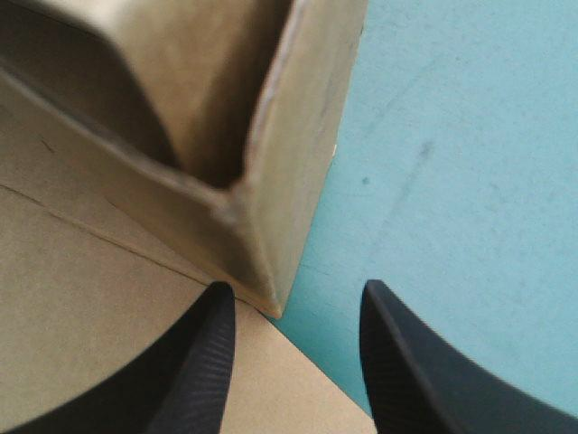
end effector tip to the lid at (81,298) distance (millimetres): 143
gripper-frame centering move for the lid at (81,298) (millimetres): left: 103 and down: 52
